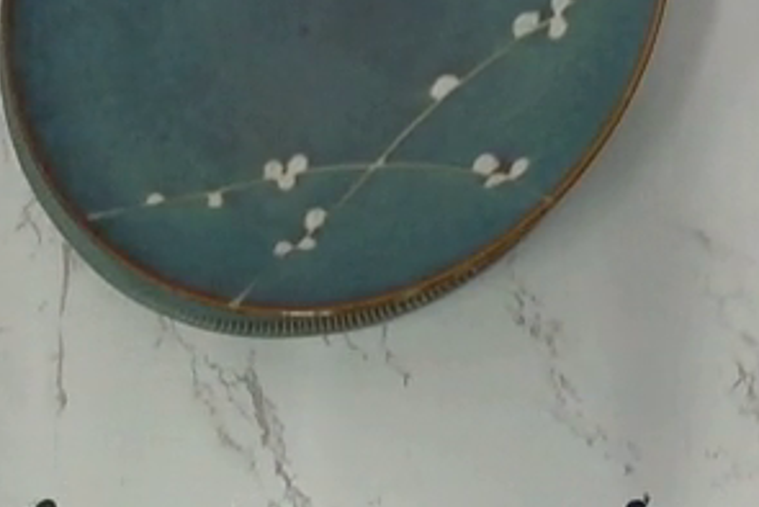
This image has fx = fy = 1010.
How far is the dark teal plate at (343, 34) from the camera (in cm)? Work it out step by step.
True size ≈ 20.7 cm
Edge pixels: (1, 56), (649, 56)
Apparent size = 649 - 1 = 648 px
Distance = focal length * true size / apparent size = 1010 * 20.7 / 648 = 32.3 cm
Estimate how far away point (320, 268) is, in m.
0.31
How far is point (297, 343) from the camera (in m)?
0.34
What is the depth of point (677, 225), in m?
0.31
